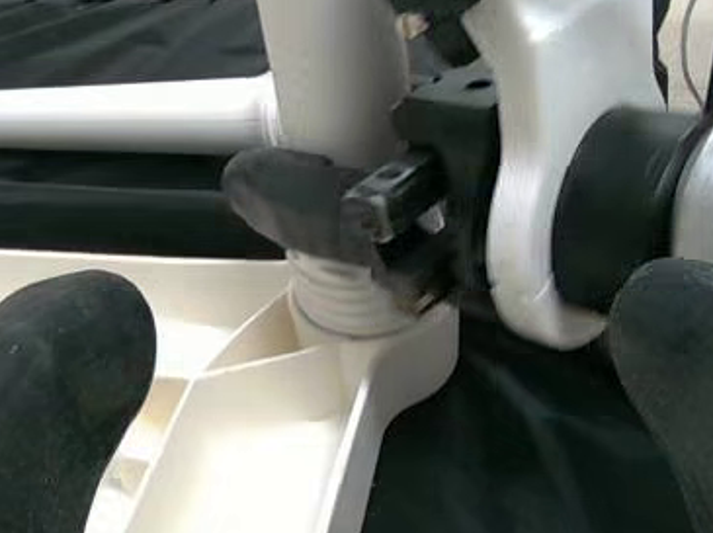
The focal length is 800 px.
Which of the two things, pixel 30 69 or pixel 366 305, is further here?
pixel 30 69

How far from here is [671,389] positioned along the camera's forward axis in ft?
0.29

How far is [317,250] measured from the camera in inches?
8.55

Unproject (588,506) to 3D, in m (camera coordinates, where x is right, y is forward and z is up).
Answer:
(0.069, 0.240, -0.072)

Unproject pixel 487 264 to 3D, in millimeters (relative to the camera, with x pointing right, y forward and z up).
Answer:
(29, 176, 0)

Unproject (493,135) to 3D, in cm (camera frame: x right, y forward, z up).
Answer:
(2.9, 16.9, 2.8)

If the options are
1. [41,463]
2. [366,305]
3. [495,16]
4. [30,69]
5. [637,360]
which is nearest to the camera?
[41,463]

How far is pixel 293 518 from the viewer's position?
0.23 metres

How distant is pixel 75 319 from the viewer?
0.08 meters

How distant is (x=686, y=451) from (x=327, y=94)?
0.470 feet

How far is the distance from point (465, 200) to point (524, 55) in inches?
1.47

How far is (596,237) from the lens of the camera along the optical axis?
0.16 m

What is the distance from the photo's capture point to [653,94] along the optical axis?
0.17m

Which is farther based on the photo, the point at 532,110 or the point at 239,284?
the point at 239,284

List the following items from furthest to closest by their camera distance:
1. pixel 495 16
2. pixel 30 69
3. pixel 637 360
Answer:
pixel 30 69
pixel 495 16
pixel 637 360

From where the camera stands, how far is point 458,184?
0.18 meters

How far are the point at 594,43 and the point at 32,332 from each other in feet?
0.41

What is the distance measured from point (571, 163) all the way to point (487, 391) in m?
0.13

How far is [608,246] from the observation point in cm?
15.7

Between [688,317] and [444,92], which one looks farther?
[444,92]

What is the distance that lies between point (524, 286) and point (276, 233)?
87 millimetres

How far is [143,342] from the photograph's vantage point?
9.2 cm
